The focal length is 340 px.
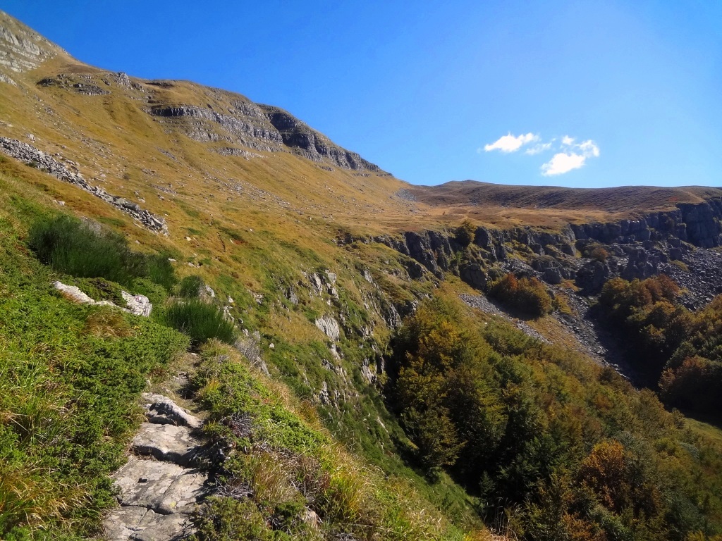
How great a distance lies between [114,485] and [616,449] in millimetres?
28603

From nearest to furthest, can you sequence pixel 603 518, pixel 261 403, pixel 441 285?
pixel 261 403 → pixel 603 518 → pixel 441 285

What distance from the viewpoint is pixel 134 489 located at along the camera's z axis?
397 centimetres

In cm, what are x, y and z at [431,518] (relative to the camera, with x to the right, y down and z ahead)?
(112, 397, 547)

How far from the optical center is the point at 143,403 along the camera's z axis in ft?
17.3

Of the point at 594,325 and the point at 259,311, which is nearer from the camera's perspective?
the point at 259,311

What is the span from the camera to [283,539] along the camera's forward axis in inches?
139

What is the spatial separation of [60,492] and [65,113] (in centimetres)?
8129

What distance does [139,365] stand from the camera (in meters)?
5.68

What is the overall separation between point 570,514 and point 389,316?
2055 cm

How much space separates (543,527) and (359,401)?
10.9 m

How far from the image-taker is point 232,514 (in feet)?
11.5

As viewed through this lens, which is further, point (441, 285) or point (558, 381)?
point (441, 285)

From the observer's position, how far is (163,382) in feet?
20.2

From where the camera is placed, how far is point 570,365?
41594mm

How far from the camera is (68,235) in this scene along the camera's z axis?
8672 millimetres

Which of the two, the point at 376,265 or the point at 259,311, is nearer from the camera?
the point at 259,311

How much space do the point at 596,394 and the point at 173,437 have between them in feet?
140

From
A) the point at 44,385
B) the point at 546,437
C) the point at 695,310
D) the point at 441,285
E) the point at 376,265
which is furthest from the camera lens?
the point at 695,310

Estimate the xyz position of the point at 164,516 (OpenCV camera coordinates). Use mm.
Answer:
(-2108, 2645, 3672)

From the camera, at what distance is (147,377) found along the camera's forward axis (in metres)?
5.87

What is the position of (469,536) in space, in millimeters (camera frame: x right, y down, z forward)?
(1895, 4660, 5988)

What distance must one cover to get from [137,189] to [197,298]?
76.4ft
